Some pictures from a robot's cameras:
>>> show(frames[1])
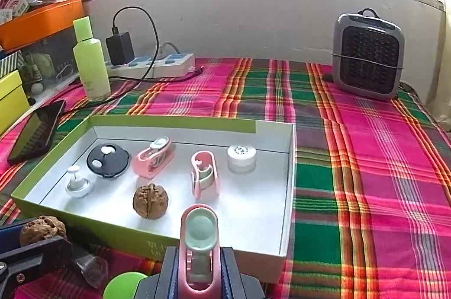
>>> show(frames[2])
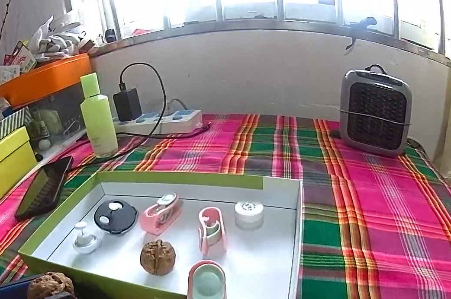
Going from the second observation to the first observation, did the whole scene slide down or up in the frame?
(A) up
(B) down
(A) up
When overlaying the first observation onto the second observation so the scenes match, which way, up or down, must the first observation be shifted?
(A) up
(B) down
(B) down
